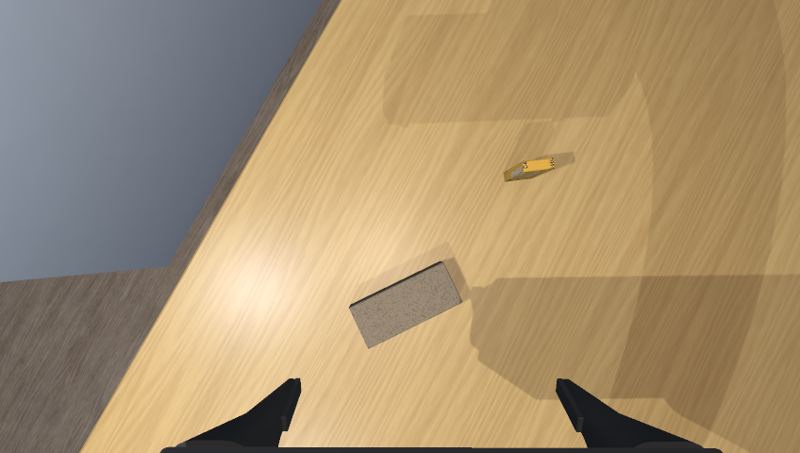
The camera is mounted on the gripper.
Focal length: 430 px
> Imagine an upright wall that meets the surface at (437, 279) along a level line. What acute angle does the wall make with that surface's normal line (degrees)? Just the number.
0
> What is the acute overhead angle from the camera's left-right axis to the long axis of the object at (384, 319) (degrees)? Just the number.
26
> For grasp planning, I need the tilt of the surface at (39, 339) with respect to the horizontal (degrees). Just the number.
0
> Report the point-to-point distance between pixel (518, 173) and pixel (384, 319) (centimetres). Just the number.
16
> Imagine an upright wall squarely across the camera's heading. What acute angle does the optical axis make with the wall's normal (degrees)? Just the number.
86
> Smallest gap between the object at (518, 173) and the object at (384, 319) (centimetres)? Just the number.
9
